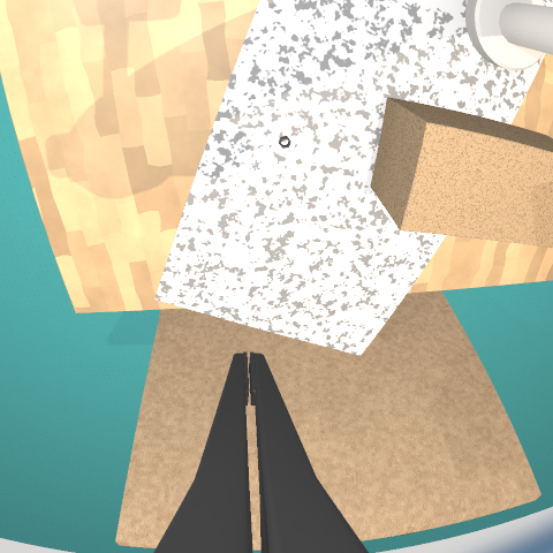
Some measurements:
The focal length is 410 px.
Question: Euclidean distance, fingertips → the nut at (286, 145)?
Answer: 26.7 cm

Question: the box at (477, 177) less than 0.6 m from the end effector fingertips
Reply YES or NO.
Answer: YES

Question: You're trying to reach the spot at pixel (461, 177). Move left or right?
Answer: right

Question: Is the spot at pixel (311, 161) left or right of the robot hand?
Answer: right

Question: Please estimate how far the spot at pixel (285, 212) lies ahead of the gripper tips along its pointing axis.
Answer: 26.7 cm

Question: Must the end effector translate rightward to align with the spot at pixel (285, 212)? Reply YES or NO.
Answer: YES

